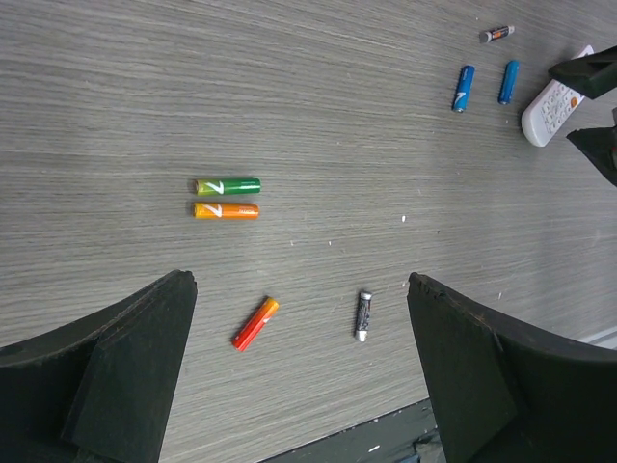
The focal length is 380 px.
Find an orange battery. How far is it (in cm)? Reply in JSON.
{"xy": [268, 308], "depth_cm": 27.1}
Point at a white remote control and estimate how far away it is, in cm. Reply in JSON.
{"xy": [545, 116], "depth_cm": 39.2}
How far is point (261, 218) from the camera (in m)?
0.268
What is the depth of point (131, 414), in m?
0.096
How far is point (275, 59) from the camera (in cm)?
25.7
